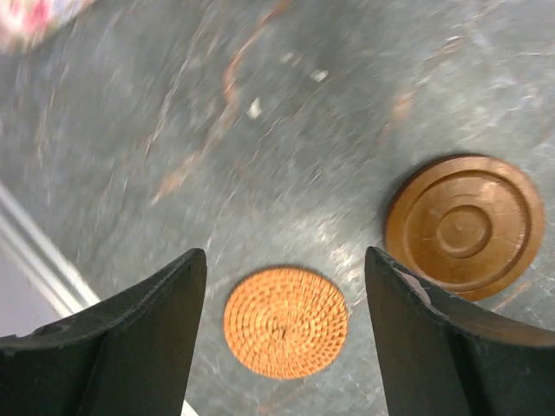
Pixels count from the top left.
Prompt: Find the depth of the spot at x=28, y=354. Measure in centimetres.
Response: 4.8 centimetres

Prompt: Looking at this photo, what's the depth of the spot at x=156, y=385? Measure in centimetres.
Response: 9.2 centimetres

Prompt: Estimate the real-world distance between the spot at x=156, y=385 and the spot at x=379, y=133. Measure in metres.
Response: 0.208 metres

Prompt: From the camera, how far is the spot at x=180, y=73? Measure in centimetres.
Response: 24.5 centimetres

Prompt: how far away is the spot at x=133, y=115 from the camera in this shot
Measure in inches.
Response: 10.0 inches

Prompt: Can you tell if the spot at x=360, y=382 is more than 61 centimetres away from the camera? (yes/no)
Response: No

